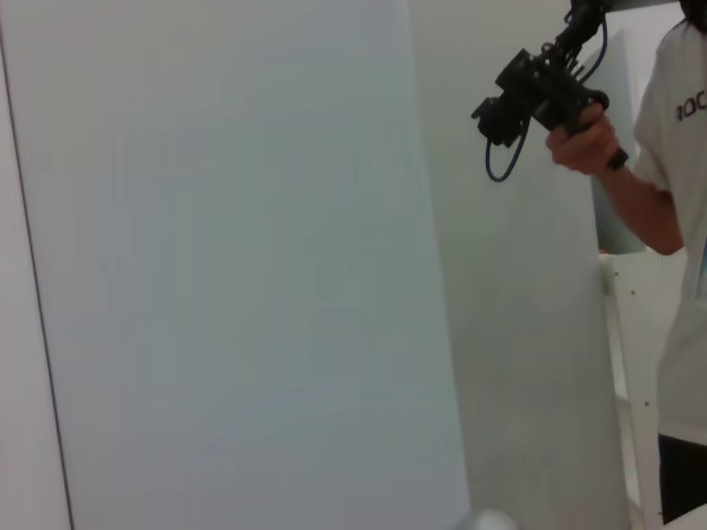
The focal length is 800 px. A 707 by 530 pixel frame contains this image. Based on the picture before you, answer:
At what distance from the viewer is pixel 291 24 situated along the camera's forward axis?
0.767 metres

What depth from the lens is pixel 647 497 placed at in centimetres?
173.8

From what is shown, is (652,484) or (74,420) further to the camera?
(652,484)

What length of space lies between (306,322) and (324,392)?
7.0 centimetres

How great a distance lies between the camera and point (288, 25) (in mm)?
767

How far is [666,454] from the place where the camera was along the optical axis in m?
1.094

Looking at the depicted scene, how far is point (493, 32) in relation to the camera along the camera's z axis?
1.809 metres

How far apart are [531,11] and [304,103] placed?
3.943 ft

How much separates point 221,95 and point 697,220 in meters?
0.620

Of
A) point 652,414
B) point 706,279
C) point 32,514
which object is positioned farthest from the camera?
point 652,414

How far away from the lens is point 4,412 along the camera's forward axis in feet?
2.274

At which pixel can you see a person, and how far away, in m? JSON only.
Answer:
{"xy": [702, 251], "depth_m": 1.002}

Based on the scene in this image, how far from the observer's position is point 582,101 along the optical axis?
0.941 meters

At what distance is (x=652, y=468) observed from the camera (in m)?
1.725

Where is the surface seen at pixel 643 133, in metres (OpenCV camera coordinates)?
(0.397, -0.181, 1.122)

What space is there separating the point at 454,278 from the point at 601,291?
0.328 metres

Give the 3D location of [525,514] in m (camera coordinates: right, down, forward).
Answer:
(0.388, 0.565, 1.816)

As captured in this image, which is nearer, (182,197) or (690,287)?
(182,197)
